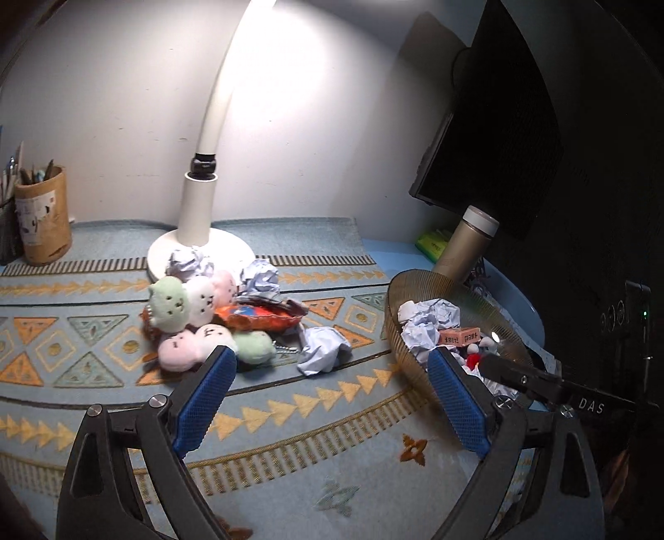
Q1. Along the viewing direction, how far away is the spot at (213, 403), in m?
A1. 0.085 m

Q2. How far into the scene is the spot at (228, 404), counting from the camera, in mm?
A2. 197 mm

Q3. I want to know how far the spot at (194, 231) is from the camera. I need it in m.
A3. 0.314 m

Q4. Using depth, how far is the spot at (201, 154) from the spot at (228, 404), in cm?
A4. 28.4 cm

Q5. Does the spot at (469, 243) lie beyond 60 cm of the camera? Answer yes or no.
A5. no

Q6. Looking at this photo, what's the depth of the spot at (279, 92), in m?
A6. 0.312 m

